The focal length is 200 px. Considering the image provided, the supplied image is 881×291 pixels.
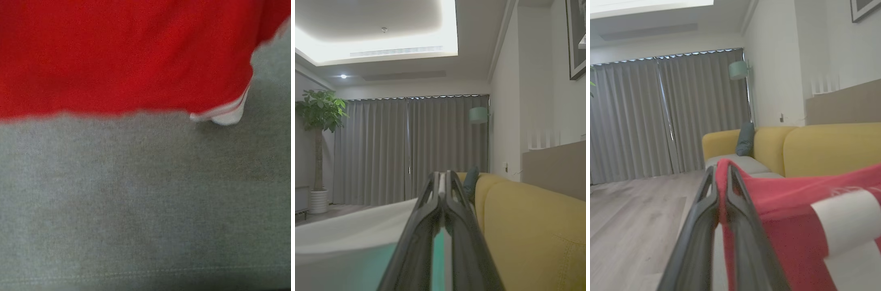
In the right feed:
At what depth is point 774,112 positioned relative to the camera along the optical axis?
252.7cm

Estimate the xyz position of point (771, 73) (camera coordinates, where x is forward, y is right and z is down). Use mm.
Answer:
(2476, 431, -882)

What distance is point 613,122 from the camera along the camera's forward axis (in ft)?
10.969

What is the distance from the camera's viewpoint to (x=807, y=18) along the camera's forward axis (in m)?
1.738

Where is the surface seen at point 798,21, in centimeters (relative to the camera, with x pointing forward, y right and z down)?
(172.8, 52.9, -104.7)

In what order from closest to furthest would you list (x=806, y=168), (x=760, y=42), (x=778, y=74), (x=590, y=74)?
(x=806, y=168) → (x=778, y=74) → (x=760, y=42) → (x=590, y=74)

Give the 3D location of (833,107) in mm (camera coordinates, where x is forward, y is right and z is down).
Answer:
(1408, 670, -261)

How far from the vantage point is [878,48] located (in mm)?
1314

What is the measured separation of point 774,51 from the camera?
7.508 feet

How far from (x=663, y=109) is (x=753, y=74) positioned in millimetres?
1657

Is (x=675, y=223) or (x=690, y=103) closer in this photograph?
(x=675, y=223)

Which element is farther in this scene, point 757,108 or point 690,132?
point 690,132

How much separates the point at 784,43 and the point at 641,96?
2556mm

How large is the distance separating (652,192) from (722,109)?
1.904 m

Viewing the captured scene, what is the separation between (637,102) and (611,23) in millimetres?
1207

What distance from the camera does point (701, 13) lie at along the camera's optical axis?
2892 mm

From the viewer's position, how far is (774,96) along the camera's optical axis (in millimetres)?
2488

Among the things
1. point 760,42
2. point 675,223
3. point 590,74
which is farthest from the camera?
point 590,74

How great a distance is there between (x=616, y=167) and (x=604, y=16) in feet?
7.674

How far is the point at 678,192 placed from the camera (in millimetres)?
2431

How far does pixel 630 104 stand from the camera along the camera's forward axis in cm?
337.2

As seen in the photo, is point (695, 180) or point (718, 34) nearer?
point (695, 180)

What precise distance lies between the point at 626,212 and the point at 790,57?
223.1cm
